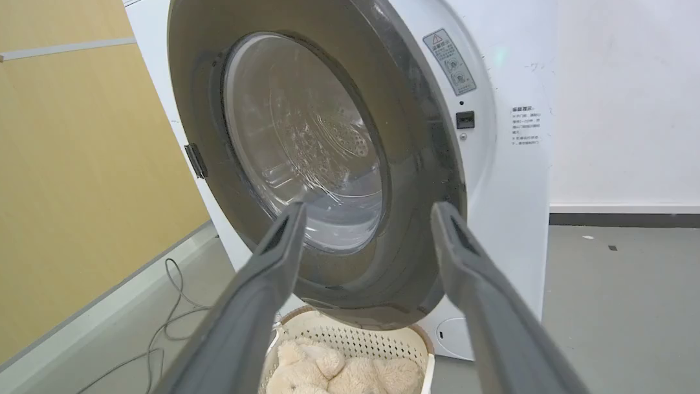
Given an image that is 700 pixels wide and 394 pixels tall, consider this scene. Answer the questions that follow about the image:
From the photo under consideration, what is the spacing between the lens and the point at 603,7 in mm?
643

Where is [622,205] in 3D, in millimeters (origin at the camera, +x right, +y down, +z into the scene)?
(743, 23, 812)

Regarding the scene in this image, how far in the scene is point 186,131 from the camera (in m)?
0.535

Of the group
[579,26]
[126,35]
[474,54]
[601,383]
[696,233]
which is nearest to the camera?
[474,54]

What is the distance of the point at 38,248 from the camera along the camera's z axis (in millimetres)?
850

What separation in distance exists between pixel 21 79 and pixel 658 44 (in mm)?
1558

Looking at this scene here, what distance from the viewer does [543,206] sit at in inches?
15.49

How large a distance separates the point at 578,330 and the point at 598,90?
0.556 m

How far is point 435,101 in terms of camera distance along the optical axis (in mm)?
216

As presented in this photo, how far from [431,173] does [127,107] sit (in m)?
1.167

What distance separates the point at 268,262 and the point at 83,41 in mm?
1274

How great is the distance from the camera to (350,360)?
0.552m

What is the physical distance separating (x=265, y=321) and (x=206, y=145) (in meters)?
0.511

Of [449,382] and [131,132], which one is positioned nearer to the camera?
[449,382]

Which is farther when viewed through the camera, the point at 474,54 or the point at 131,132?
the point at 131,132

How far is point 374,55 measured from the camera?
0.227 meters

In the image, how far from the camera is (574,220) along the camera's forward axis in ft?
2.879

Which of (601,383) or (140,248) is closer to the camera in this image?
(601,383)

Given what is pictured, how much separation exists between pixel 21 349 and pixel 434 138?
118.2 cm

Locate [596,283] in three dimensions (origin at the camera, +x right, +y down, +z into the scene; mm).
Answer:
(577, 204, 703)

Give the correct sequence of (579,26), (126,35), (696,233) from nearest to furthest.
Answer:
1. (579,26)
2. (696,233)
3. (126,35)

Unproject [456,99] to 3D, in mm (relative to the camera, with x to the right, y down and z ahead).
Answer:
(134, -122, 391)

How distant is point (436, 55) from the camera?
1.232 ft
